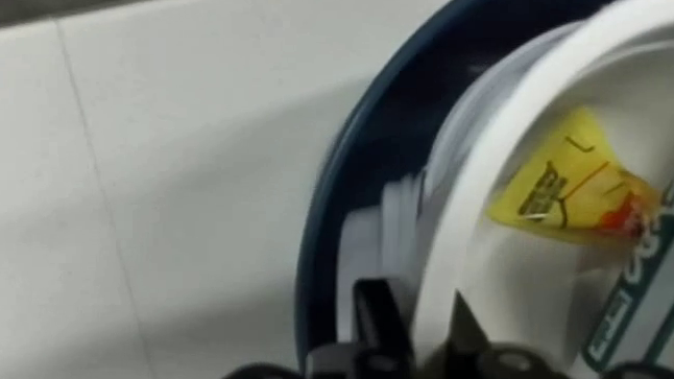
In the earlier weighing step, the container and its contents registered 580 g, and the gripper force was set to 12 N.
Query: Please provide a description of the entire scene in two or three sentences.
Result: A dark blue round container and a white round container stand on a pale tiled surface, with white items lying in the dark blue one. The white container holds a yellow packet with red and dark markings and a green and white item with printed lettering. Dark parts, probably belonging to the gripper, are visible along the bottom edge, and the image is somewhat blurred.
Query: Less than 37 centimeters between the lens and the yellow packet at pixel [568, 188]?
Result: Yes
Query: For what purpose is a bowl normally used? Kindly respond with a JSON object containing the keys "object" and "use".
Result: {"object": "bowl", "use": "holding food or other items"}
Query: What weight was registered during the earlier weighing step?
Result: The registered weight was 580 g.
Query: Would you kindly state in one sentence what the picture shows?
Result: The picture shows a close, slightly blurred view of round containers on a light tiled surface, one of which holds packaged items.
